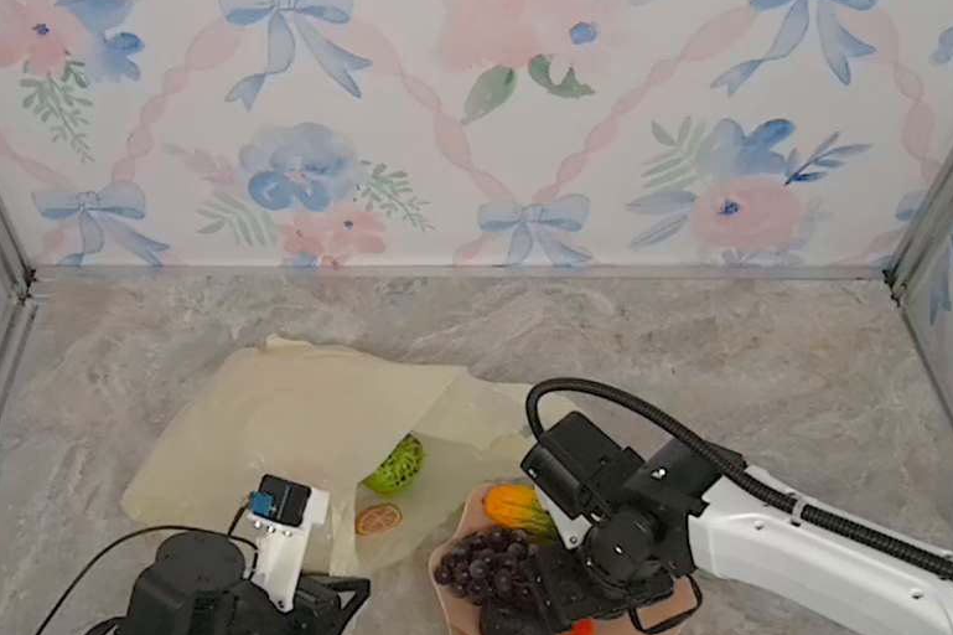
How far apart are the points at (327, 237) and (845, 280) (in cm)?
70.4
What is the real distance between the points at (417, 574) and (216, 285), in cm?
50.3
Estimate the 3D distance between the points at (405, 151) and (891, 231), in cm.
66.4
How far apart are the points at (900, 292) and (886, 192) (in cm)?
15.4
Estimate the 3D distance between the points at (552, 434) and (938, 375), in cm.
77.7
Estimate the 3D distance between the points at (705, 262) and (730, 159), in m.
0.18
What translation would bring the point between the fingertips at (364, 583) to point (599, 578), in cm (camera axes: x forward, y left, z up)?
-3.1, -18.7, 1.1
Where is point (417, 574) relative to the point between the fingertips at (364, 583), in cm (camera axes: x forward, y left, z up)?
19.5, -4.5, -3.6
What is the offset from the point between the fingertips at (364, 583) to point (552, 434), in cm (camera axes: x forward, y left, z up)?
-6.8, -14.3, 12.7
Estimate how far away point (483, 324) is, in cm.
119.8
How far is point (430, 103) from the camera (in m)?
1.10
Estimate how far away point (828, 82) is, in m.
1.07
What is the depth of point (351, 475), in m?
0.80
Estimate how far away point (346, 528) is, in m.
0.77
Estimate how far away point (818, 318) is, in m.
1.20
